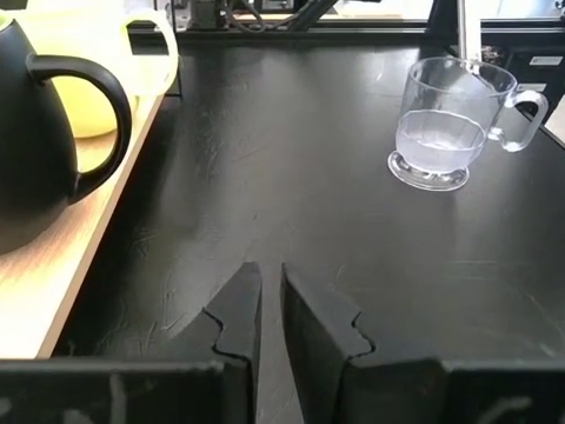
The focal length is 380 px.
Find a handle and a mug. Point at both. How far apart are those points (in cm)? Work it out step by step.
Handle: at (46, 65), depth ≈ 17.7 cm
Mug: at (459, 93), depth ≈ 27.2 cm
Gap in the image plane ≈ 25.0 cm
Depth gap = 27.2 - 17.7 = 9.5 cm
Distance = √(gap in the image plane² + depth gap²) = √(25.0² + 9.5²) = 26.7 cm
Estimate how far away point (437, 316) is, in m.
0.234
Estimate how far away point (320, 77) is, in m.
0.508
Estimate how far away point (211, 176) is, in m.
0.343
